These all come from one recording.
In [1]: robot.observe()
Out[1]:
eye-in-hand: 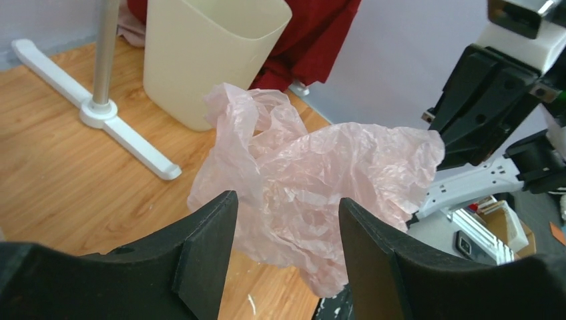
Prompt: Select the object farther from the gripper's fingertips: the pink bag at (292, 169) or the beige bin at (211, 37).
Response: beige bin

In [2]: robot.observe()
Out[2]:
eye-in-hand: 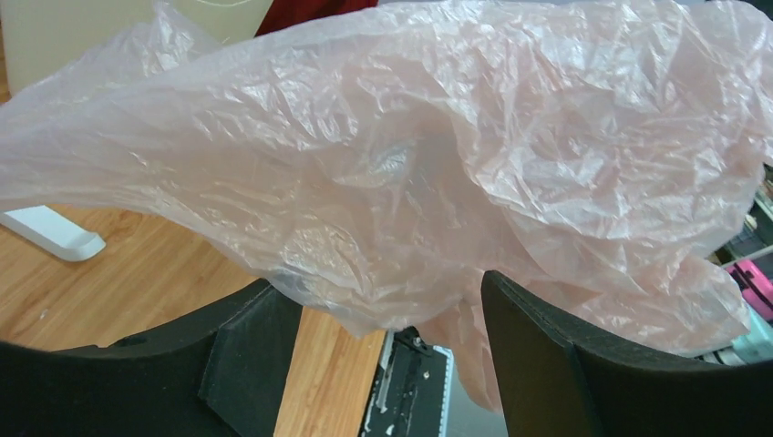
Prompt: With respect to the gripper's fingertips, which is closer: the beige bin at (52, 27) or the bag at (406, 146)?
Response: bag

